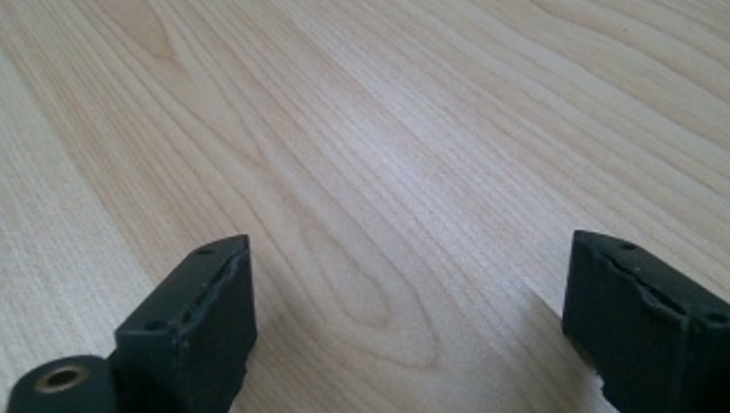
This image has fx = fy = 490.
[INFO] which farther the surface at (x=623, y=275) or the surface at (x=630, y=79): The surface at (x=630, y=79)
[INFO] nearest pick (the surface at (x=682, y=14), the surface at (x=206, y=141)): The surface at (x=206, y=141)
[INFO] the surface at (x=563, y=277) depth from viewpoint: 11.1cm
